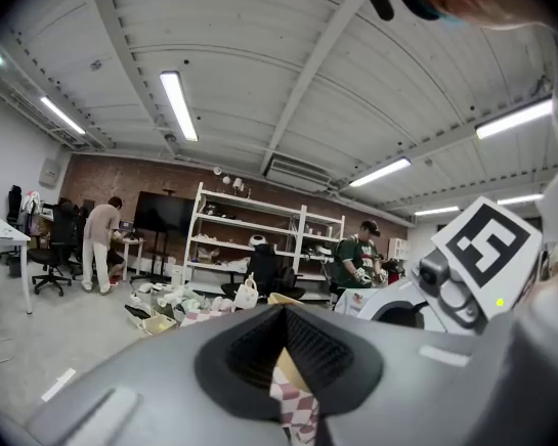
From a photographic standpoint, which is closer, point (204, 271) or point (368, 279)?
point (368, 279)

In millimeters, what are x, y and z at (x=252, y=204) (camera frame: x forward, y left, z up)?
(2739, 476, 342)

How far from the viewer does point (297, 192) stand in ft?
11.898

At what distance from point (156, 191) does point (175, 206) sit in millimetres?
839

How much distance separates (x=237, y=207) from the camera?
125.11 inches

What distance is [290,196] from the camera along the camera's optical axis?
3.570 meters

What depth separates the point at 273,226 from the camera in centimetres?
338.1

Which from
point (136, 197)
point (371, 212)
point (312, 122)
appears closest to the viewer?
point (312, 122)

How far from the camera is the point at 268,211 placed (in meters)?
3.149

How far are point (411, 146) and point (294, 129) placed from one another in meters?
1.767

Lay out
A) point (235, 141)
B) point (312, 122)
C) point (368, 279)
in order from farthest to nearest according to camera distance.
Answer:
point (235, 141) > point (312, 122) > point (368, 279)

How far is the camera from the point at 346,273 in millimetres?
1650

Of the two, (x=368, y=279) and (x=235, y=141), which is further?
(x=235, y=141)

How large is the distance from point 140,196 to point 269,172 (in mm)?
2529

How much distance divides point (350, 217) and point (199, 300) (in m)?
3.944

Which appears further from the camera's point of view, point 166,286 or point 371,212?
point 371,212

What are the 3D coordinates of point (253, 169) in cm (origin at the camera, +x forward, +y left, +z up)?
(339.6, 57.8, 122.5)

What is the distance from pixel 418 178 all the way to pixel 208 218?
406.4cm

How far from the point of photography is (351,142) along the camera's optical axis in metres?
2.104

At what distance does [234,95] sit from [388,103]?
70.40 inches

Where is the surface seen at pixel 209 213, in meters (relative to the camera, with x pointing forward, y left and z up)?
(2.513, 1.190, 0.174)

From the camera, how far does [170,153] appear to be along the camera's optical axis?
112.29 inches

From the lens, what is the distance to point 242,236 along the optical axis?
3147mm
